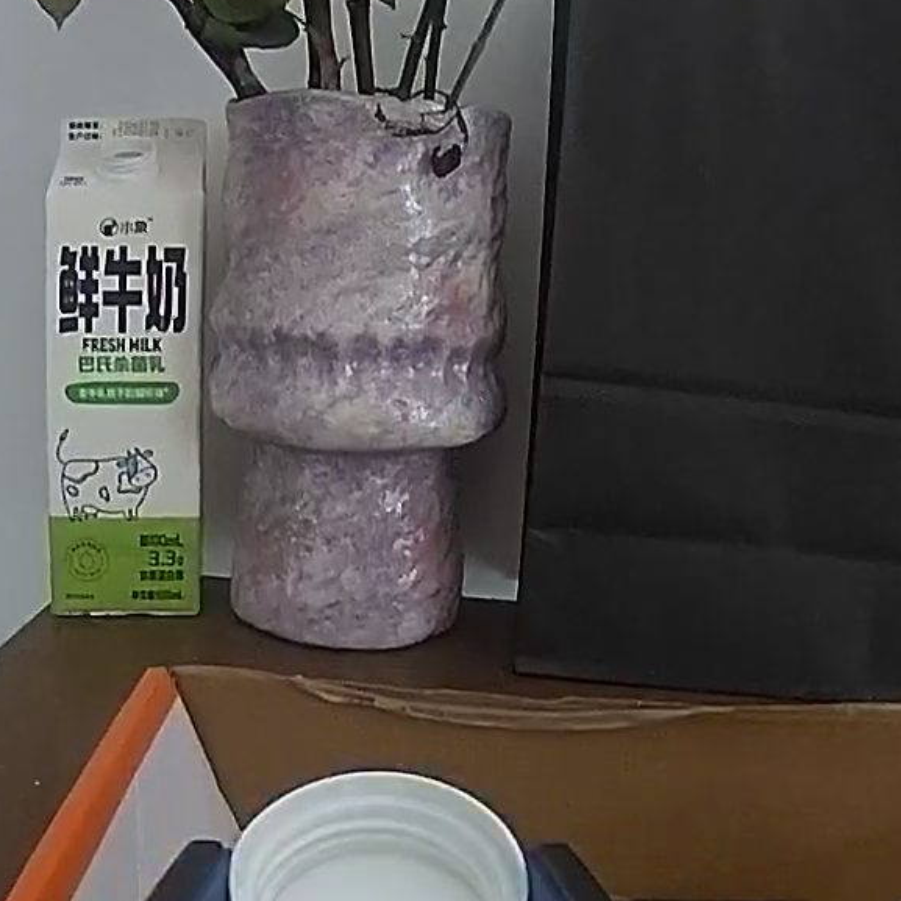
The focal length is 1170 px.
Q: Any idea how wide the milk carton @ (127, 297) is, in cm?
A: 7.1 cm
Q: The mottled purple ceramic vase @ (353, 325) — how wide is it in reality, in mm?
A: 125 mm
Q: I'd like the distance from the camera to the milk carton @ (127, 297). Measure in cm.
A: 50.8 cm
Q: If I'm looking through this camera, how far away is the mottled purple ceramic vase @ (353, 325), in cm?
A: 46.8 cm
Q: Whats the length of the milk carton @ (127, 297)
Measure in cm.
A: 23.6 cm
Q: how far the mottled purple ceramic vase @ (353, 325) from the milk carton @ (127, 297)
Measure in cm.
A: 11.3 cm
